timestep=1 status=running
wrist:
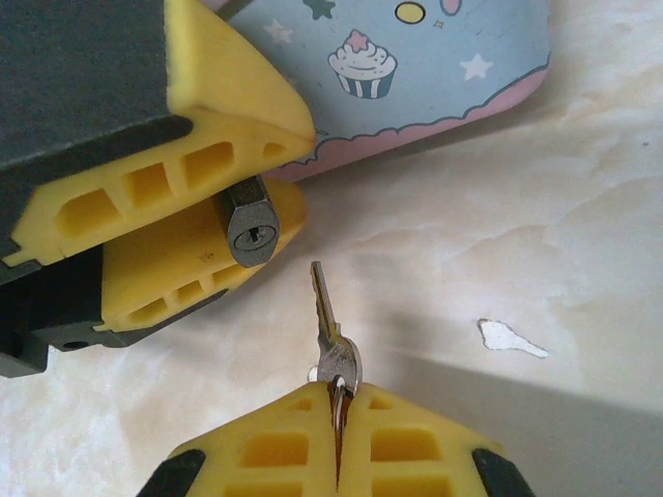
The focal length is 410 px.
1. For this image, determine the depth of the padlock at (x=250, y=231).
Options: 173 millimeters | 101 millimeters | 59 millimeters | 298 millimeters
101 millimeters
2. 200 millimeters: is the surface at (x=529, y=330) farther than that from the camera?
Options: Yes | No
No
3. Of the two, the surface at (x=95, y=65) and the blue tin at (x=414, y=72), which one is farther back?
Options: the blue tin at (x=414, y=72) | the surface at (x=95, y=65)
the blue tin at (x=414, y=72)
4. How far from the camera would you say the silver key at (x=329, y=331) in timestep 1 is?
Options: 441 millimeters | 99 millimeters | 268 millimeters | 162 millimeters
99 millimeters
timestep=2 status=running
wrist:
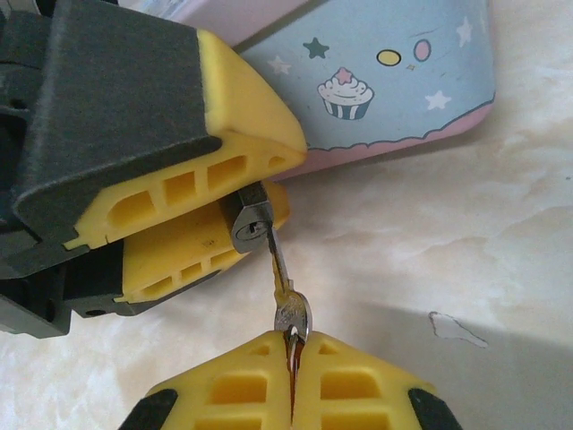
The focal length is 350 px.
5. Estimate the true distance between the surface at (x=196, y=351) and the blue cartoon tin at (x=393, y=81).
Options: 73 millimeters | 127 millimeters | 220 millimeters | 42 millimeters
127 millimeters
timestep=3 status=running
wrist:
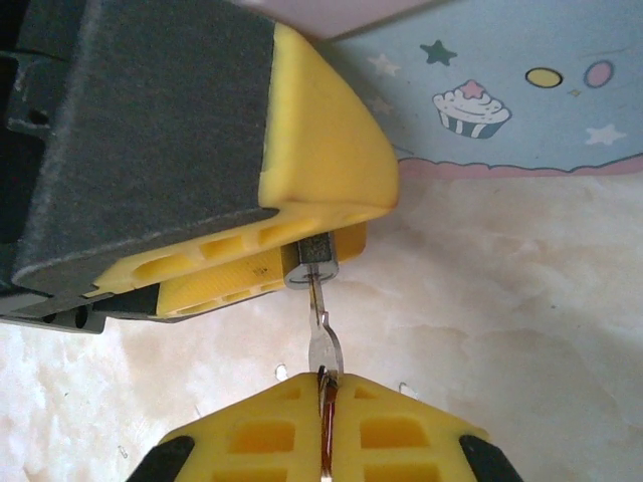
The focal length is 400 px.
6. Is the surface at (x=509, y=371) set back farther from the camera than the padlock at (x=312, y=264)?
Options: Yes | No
Yes
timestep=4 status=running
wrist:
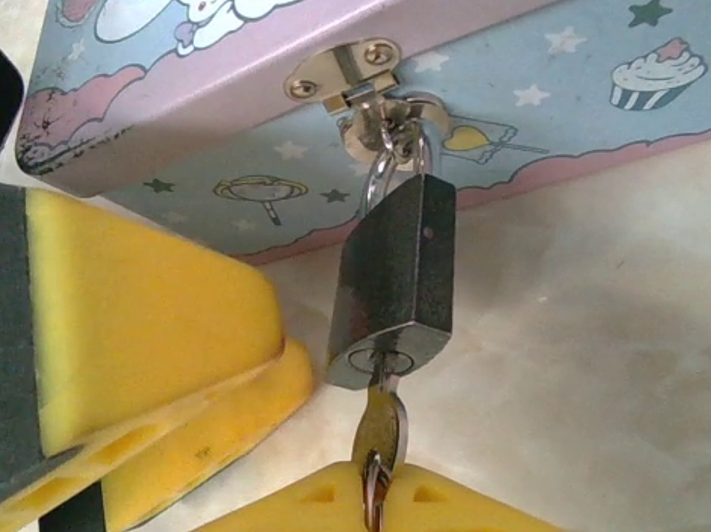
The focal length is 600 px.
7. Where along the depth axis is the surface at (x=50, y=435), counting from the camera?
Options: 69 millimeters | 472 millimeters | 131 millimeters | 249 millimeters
69 millimeters
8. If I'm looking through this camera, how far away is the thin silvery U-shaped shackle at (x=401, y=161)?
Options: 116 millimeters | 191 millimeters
116 millimeters
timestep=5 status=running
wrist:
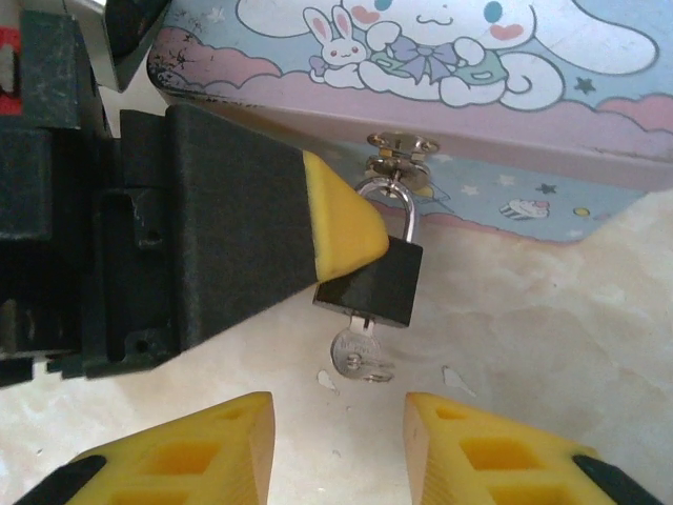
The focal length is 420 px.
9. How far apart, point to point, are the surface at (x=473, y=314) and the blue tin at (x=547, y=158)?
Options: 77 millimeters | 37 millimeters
77 millimeters
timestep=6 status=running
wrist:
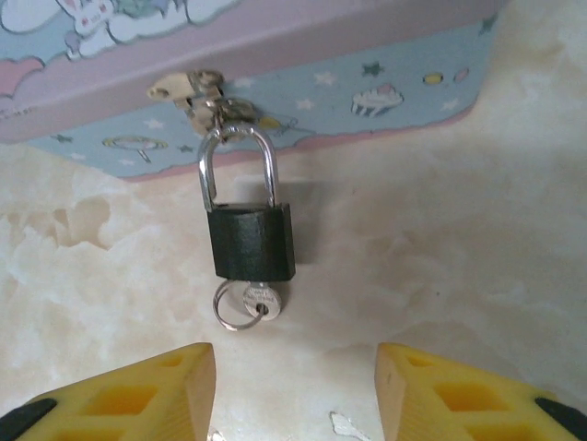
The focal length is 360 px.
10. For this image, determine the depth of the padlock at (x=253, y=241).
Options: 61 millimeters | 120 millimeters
120 millimeters
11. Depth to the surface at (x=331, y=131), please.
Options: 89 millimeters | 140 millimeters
140 millimeters
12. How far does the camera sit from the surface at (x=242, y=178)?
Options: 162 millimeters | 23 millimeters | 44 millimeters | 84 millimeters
162 millimeters
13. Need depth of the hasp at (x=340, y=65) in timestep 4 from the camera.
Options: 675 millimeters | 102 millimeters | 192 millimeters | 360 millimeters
102 millimeters
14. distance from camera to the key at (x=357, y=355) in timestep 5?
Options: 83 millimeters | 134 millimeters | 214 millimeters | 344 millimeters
134 millimeters
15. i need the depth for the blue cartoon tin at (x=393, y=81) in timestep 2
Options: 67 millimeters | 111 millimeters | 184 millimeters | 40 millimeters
111 millimeters
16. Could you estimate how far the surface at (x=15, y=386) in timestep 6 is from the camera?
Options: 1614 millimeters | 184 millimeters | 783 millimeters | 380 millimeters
184 millimeters
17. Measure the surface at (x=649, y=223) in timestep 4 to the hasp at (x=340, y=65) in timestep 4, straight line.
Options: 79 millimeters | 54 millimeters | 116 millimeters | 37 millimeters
79 millimeters
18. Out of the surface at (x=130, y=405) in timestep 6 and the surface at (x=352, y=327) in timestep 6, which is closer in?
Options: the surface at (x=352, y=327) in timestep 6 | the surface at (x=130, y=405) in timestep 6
the surface at (x=130, y=405) in timestep 6
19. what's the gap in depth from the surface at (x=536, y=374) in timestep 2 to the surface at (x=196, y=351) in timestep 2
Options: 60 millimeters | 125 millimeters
60 millimeters
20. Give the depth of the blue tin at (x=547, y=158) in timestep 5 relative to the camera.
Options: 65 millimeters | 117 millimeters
117 millimeters
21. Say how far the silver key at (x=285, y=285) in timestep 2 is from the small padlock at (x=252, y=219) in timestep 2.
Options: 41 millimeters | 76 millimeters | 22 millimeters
22 millimeters
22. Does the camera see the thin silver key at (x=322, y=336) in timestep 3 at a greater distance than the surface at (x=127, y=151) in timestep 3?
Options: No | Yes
Yes
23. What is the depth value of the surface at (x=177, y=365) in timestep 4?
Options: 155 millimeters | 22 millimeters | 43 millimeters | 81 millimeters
81 millimeters
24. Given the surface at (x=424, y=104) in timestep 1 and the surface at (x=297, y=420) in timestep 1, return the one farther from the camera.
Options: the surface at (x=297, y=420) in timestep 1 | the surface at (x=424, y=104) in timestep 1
the surface at (x=424, y=104) in timestep 1
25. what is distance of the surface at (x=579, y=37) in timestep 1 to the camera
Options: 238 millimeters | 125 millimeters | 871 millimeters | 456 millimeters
125 millimeters
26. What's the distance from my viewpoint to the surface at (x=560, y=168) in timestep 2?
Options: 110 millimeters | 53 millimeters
110 millimeters
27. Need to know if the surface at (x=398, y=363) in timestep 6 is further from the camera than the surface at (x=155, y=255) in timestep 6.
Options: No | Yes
No
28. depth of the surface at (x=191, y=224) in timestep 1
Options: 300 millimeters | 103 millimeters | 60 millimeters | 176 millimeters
103 millimeters
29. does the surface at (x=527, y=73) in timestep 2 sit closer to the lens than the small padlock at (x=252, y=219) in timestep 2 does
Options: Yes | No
No
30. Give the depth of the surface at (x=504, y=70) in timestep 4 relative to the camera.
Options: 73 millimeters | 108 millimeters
108 millimeters
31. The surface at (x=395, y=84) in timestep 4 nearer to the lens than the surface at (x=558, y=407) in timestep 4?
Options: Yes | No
Yes
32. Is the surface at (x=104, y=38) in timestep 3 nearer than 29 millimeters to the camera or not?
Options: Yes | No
No
